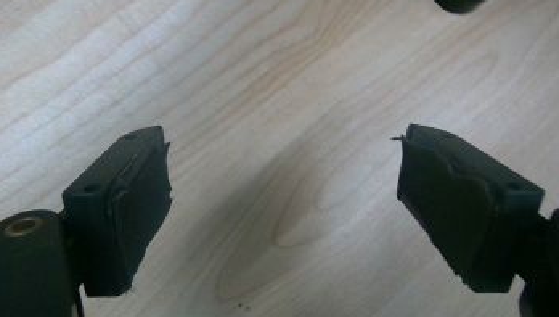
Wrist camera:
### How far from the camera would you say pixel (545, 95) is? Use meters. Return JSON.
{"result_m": 0.160}

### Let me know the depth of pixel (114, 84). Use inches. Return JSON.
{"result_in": 5.3}

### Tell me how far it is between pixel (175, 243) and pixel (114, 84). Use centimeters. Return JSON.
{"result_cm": 6.7}

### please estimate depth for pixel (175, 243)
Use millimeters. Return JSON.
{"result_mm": 133}

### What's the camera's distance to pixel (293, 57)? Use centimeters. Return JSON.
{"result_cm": 14.5}

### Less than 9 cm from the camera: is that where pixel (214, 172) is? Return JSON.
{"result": false}

